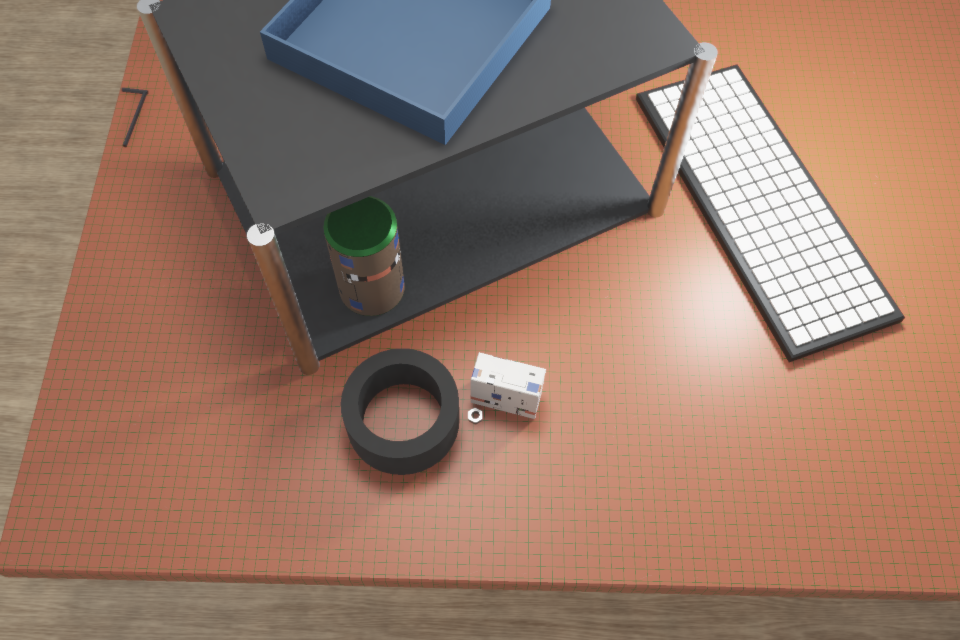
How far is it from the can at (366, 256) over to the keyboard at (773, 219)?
roughly 44.2cm
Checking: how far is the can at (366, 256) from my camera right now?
roughly 81.3cm
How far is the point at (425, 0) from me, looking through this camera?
roughly 79.9cm
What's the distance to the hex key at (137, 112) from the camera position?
roughly 103.8cm
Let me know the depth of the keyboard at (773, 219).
roughly 96.6cm
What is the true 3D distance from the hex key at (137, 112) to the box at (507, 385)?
roughly 54.9cm
